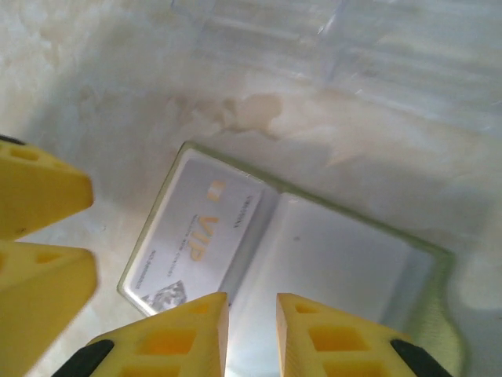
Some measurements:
**Question:** I want to know the distance between the gripper fingertips and the silvery-white card.
**Answer:** ~89 millimetres

